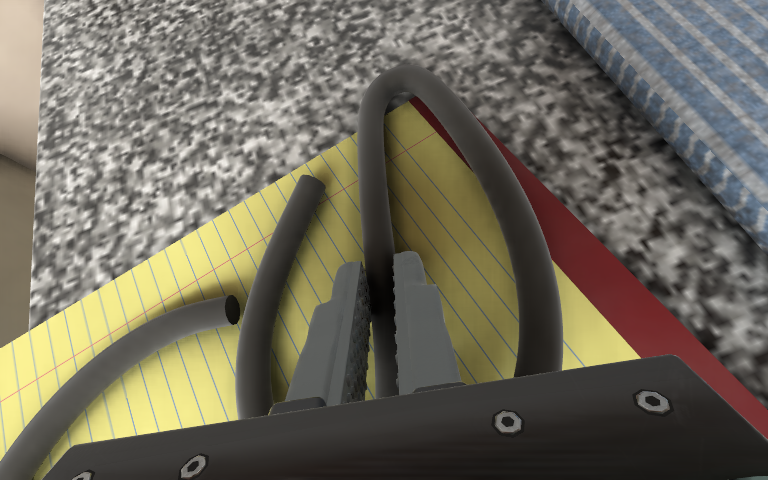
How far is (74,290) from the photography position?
200mm

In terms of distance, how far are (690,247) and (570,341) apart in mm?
73

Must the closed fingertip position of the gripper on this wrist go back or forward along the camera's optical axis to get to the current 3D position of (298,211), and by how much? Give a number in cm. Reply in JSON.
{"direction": "forward", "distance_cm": 2.1}

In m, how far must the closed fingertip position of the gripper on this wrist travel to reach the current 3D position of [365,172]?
0.05

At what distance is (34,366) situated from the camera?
0.18 meters

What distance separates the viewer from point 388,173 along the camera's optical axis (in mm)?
189

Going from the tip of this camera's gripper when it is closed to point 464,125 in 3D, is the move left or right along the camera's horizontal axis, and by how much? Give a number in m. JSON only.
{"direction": "right", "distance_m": 0.037}

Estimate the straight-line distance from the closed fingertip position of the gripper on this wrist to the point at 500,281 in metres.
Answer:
0.05

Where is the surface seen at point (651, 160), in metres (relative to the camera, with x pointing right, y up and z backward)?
(0.132, 0.039, -0.178)

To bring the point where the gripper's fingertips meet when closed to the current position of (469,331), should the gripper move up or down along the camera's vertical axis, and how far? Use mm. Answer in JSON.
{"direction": "down", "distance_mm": 23}

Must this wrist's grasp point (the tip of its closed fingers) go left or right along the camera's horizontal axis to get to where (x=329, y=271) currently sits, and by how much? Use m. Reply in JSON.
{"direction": "left", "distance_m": 0.025}

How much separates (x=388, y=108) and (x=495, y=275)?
0.388 ft

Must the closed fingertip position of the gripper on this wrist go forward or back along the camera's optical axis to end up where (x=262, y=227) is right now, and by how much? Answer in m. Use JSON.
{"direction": "forward", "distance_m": 0.036}

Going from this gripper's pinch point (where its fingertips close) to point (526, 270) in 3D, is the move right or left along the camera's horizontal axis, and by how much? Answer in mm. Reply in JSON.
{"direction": "right", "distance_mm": 51}

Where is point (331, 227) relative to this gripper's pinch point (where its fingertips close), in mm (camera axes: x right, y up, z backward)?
(-26, 22, -30)

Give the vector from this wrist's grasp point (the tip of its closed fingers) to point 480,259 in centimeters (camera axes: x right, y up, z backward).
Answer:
(4.5, 0.7, -1.3)

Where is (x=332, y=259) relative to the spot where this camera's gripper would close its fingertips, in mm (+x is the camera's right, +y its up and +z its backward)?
(-24, 6, -23)

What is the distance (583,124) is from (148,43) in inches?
12.07

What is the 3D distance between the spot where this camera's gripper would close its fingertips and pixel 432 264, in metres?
0.03

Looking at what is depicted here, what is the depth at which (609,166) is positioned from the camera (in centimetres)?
18.1
